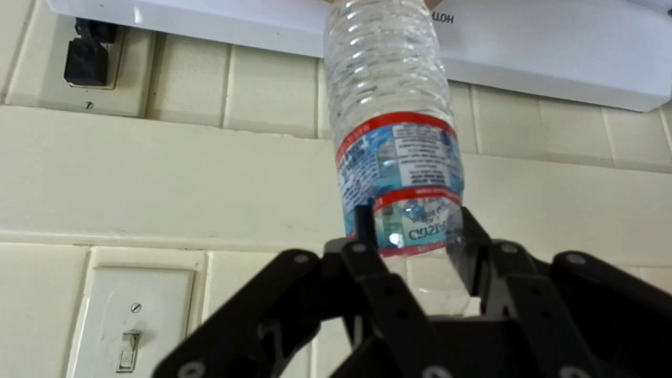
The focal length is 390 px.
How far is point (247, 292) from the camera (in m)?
0.10
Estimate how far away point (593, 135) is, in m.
0.43
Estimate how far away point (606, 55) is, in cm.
39.6
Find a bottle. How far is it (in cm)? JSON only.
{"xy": [390, 114], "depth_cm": 16.3}
